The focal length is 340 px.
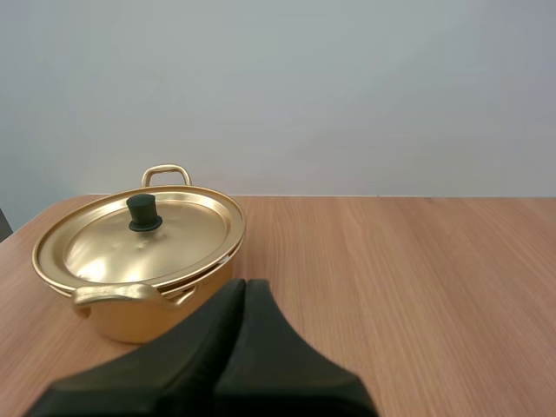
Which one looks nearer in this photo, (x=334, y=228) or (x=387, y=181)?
(x=334, y=228)

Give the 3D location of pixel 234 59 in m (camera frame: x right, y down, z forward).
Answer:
(-0.060, -0.182, 0.412)

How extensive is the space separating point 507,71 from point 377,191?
21.9 centimetres

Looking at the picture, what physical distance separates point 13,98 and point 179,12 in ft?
0.85

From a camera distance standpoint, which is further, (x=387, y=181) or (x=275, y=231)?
(x=387, y=181)

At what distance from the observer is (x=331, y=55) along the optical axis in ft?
1.34

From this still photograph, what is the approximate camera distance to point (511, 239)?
40.2cm

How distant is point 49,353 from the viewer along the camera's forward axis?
26.9 centimetres

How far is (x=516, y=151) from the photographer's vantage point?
46.6cm

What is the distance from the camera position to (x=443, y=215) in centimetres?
45.4

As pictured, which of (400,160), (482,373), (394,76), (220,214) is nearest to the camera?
(482,373)

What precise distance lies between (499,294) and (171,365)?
13.74 inches

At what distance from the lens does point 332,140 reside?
0.46 m

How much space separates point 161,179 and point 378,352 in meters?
0.38

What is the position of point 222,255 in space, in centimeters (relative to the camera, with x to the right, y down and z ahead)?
(-4.6, 3.6, 25.7)

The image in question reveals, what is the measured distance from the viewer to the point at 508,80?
0.42 metres

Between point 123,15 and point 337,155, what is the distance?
1.028 ft

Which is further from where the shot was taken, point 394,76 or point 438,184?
point 438,184

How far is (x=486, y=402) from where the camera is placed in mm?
231

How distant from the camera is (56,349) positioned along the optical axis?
271 mm

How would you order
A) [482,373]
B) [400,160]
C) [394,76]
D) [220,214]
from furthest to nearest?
[400,160] > [394,76] > [220,214] > [482,373]

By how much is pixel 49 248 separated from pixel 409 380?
0.961ft

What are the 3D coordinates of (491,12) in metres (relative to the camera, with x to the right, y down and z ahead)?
(0.236, -0.223, 0.381)
